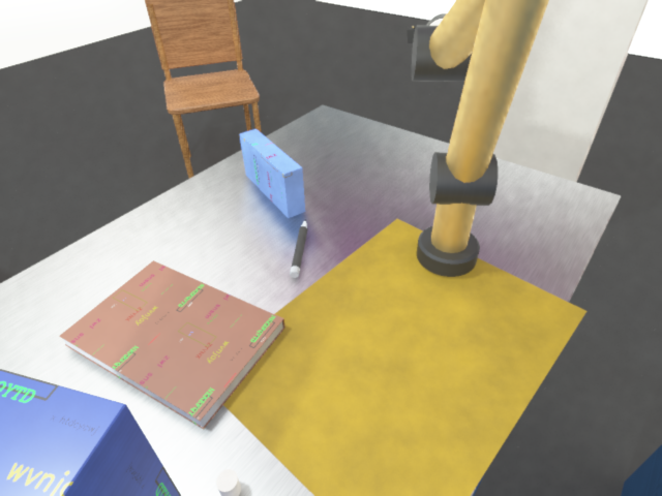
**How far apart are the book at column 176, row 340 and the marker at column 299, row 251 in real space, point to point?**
~234 millimetres

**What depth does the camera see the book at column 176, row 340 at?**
~586 millimetres

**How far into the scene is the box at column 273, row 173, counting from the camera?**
~789 millimetres

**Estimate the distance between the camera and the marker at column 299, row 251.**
~723 millimetres

